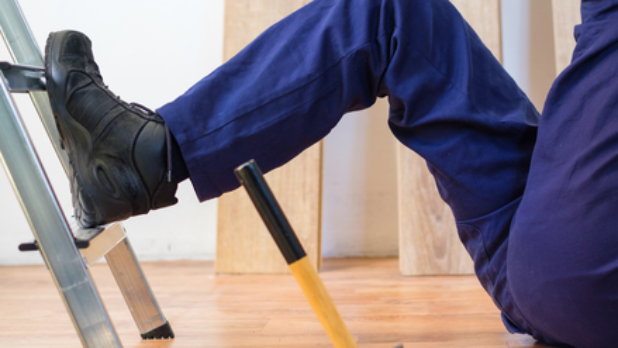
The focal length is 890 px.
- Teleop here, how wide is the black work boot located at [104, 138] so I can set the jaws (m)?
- 0.125m
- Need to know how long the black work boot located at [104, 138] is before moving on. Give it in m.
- 0.260m
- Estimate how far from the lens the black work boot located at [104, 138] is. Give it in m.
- 1.140m
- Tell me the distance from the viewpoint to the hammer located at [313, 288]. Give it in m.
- 1.072m
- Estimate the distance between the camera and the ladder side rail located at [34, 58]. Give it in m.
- 1.343m
